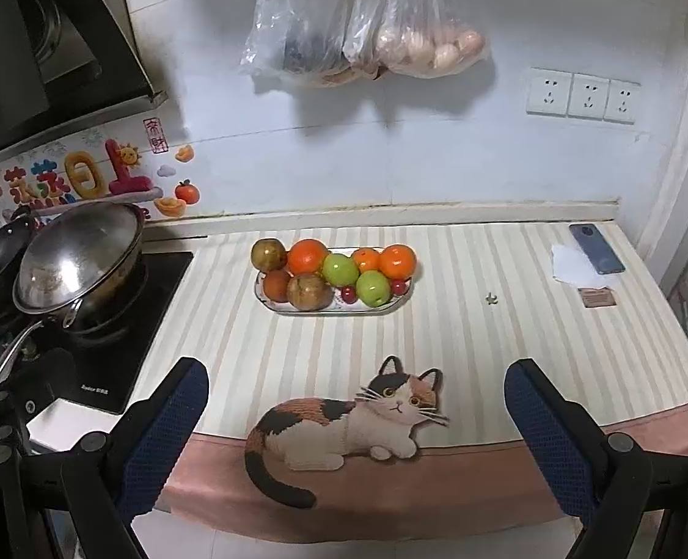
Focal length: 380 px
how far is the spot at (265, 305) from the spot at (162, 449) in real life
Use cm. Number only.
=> 56.0
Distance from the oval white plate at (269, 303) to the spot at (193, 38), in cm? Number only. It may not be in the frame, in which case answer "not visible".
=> 50.6
